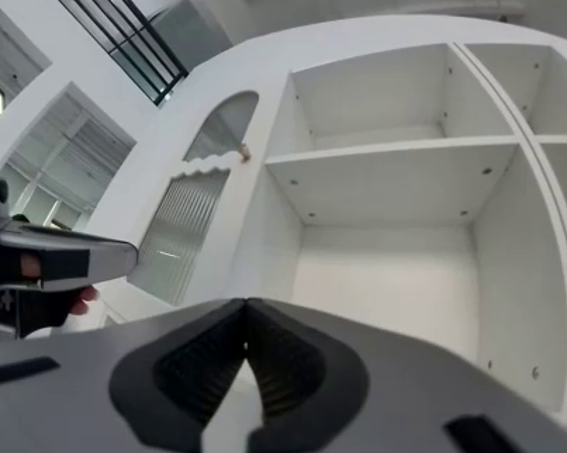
measured depth of the door seen at (x=196, y=197) (m) = 0.363
measured depth of the point at (x=332, y=194) (m) = 0.393
measured depth of the point at (x=324, y=58) (m) = 0.908
measured depth of the point at (x=52, y=147) (m) = 1.624
measured depth of the point at (x=268, y=4) (m) = 2.549
measured depth of the point at (x=369, y=38) (m) = 0.855
distance camera to the point at (x=139, y=273) (m) = 0.334
the point at (x=432, y=132) depth (from camera) (m) = 0.508
